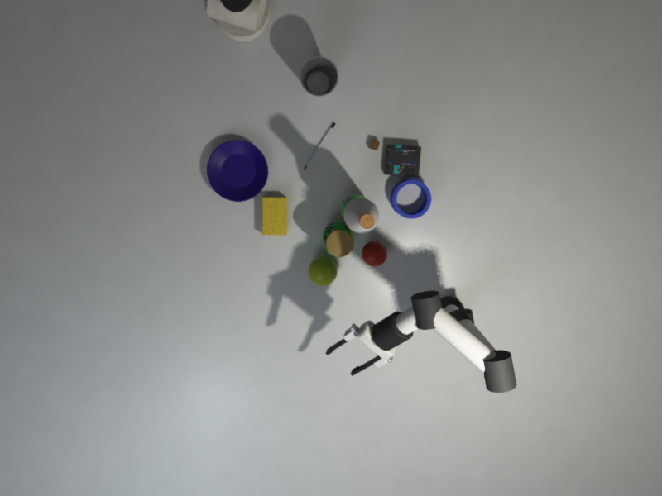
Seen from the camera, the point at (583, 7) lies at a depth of 1.4 m.
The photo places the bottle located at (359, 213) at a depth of 1.2 m.
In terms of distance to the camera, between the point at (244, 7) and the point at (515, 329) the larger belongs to the point at (515, 329).
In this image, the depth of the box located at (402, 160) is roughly 1.4 m.
